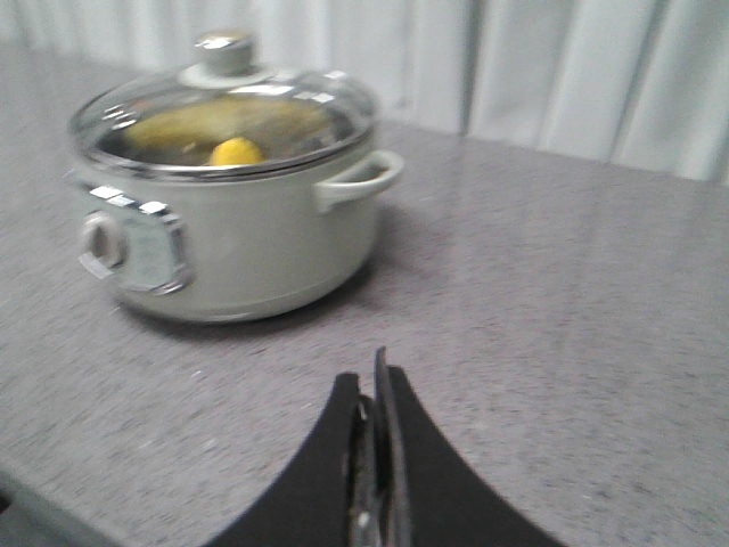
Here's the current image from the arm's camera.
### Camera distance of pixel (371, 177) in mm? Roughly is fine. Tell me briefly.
In camera coordinates, pixel (371, 177) has a depth of 436 millimetres.

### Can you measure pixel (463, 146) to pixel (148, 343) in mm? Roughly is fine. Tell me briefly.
From pixel (463, 146) to pixel (148, 343) it is 488 millimetres.

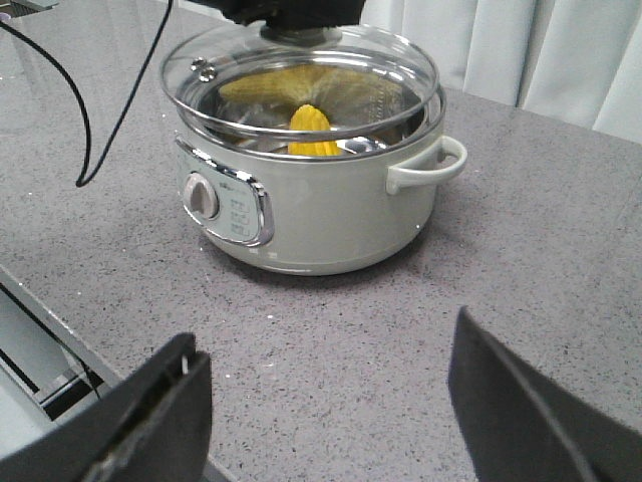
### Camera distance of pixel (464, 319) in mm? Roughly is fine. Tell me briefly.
In camera coordinates, pixel (464, 319) has a depth of 112 millimetres.

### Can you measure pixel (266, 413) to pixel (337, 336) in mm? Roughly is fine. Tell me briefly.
From pixel (266, 413) to pixel (337, 336) it is 85 millimetres.

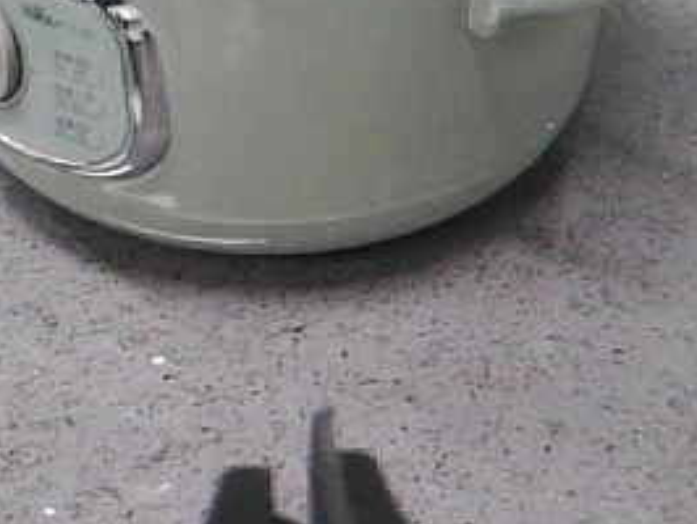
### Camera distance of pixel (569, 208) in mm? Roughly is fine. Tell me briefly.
In camera coordinates, pixel (569, 208) has a depth of 473 millimetres.

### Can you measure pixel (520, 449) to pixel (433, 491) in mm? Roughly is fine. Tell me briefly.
From pixel (520, 449) to pixel (433, 491) it is 31 millimetres.

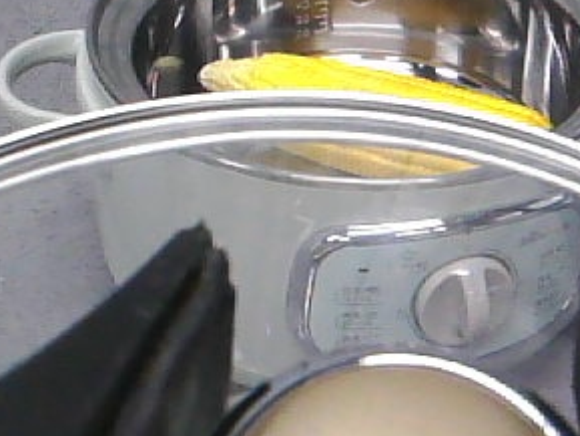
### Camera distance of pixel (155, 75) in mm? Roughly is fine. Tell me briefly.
In camera coordinates, pixel (155, 75) has a depth of 441 millimetres.

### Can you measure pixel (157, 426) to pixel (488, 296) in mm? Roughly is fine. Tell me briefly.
From pixel (157, 426) to pixel (488, 296) it is 279 millimetres.

